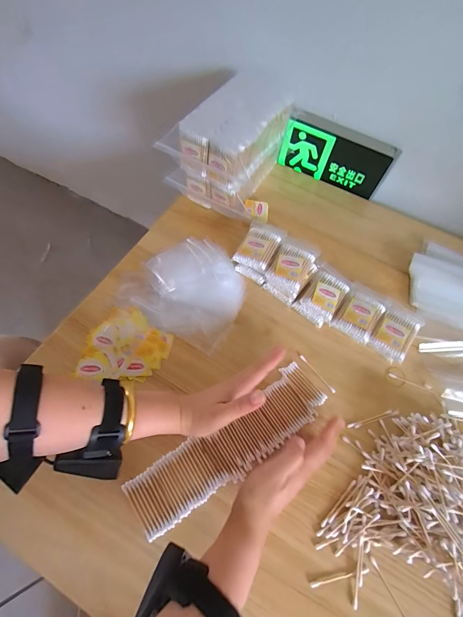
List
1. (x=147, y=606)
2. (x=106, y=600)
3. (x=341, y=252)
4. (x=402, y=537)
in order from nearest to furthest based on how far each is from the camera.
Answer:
(x=147, y=606) → (x=106, y=600) → (x=402, y=537) → (x=341, y=252)

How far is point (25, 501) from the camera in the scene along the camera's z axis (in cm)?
37.7

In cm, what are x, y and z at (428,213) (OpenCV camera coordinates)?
(39.3, -18.9, 61.1)

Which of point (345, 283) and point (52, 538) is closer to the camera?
point (52, 538)

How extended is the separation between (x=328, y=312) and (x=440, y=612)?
0.373m

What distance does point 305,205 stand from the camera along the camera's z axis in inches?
25.72

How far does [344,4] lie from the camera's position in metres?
0.428

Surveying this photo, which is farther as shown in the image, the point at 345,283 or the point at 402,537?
the point at 345,283

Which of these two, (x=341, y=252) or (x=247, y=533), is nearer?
(x=247, y=533)

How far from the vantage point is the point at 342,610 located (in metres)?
0.341

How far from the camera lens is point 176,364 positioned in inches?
18.41

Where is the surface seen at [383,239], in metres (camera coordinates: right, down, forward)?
(0.294, -0.134, 0.593)

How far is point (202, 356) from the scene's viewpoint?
0.472 meters

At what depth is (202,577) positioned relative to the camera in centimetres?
27.8

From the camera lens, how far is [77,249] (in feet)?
3.929

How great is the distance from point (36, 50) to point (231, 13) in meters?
0.713

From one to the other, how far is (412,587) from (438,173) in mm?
636

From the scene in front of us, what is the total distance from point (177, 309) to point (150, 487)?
0.813 ft

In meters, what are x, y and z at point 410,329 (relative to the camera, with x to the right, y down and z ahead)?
(0.276, 0.032, 0.472)

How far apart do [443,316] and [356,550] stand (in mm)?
367

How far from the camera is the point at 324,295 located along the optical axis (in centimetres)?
49.3

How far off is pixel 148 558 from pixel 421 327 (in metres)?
0.498

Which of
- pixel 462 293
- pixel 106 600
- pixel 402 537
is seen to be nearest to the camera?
pixel 106 600
